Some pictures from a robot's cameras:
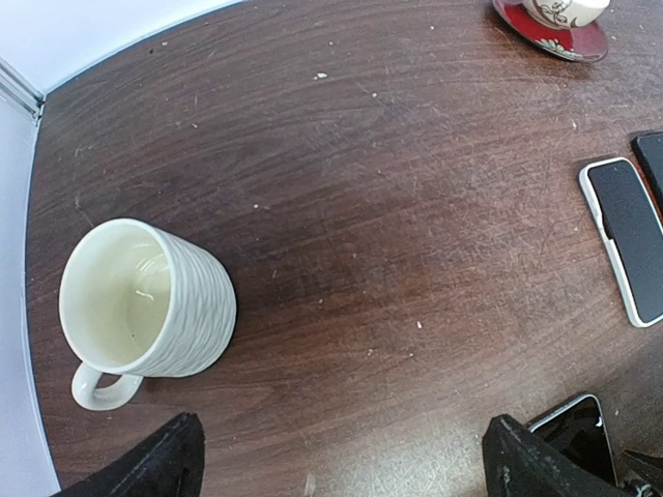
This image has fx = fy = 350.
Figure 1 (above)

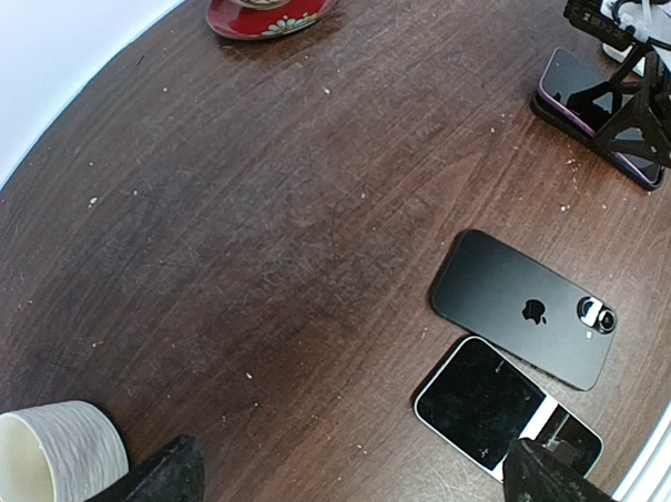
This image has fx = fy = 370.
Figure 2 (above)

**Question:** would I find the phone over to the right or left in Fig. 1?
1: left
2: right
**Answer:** 2

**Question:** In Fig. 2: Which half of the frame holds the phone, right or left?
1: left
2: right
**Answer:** 2

